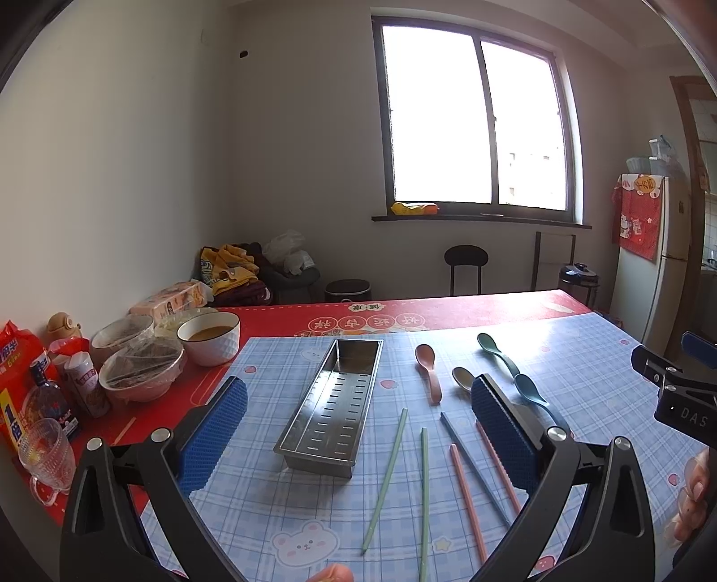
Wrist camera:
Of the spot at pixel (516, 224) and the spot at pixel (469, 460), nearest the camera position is the spot at pixel (469, 460).
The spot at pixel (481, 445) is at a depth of 298 millimetres.
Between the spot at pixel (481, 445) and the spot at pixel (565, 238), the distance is 1766 millimetres.
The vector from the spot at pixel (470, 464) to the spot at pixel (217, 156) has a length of 1518 millimetres.
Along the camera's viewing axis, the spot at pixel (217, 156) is 1137 millimetres out.
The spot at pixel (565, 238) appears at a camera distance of 1422 millimetres.
